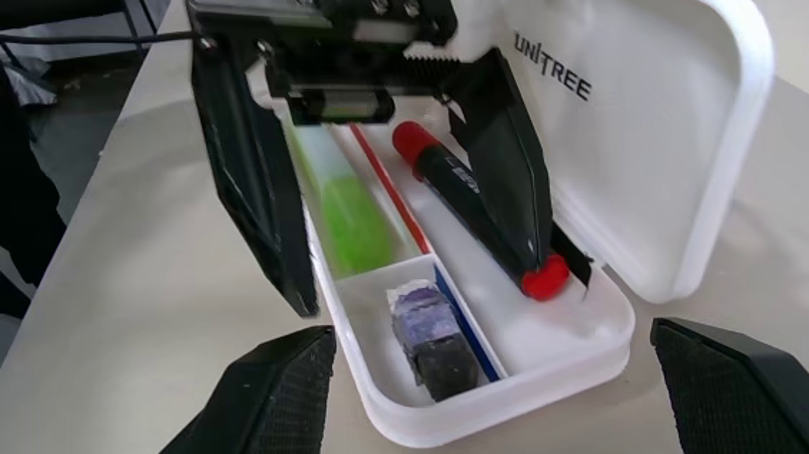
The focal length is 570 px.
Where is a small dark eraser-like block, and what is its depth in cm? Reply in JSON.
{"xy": [424, 322], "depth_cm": 18.1}
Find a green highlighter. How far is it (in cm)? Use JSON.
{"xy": [354, 222], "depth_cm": 20.8}
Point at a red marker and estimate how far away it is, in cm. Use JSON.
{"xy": [434, 165], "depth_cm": 23.8}
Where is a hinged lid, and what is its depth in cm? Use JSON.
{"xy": [640, 58], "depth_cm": 15.3}
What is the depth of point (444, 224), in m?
0.23
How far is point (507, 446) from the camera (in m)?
0.16
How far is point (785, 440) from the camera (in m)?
0.07
